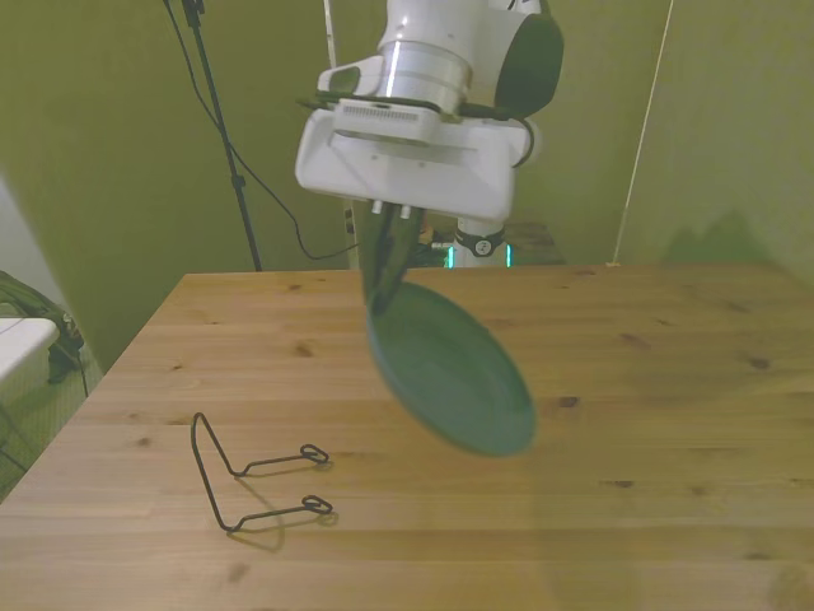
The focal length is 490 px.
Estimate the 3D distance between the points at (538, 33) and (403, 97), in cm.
16.6
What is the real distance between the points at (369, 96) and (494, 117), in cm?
10.7
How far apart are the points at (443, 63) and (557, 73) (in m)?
0.15
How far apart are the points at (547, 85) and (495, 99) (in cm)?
5.1
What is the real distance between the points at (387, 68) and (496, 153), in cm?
11.3
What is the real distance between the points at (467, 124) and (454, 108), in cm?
1.9
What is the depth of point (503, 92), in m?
0.49
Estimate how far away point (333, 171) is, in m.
0.44
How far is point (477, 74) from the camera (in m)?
0.48
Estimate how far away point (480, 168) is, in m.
0.40
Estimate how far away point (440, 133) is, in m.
0.41
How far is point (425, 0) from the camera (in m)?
0.39
